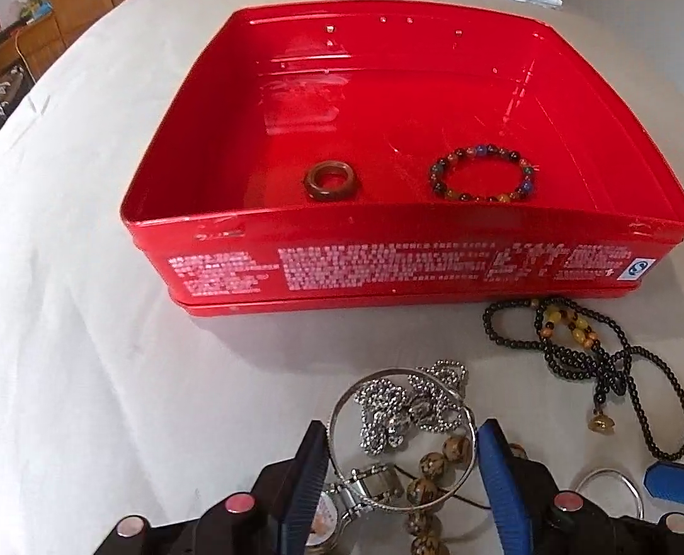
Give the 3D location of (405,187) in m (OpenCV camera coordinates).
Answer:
(0.035, -0.052, 0.216)

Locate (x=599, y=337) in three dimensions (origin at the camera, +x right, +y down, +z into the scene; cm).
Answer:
(12.8, 2.7, 16.0)

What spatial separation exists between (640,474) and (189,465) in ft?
0.664

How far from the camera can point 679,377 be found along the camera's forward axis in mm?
145

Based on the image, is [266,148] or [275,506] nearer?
[275,506]

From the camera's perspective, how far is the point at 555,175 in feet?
0.733

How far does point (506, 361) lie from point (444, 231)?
71 mm

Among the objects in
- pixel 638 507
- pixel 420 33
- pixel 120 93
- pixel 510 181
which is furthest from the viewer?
pixel 120 93

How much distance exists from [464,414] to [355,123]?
199mm

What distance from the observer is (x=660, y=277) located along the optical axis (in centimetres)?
18.1

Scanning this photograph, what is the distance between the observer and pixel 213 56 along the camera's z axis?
207mm

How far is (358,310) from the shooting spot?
0.174m

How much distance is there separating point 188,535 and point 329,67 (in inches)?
12.56

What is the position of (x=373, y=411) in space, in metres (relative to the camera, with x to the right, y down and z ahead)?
(0.012, 0.053, 0.146)

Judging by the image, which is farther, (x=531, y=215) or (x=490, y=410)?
(x=490, y=410)

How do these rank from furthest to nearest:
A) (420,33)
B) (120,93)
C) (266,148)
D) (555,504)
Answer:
(120,93), (420,33), (266,148), (555,504)

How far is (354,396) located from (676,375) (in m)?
0.176

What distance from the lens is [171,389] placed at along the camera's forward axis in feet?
0.509

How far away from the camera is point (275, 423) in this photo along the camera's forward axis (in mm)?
146

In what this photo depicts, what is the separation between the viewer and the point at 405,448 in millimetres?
140

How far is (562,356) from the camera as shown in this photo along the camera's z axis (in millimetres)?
151

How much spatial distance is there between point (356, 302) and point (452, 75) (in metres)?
0.234

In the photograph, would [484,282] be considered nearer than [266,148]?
Yes
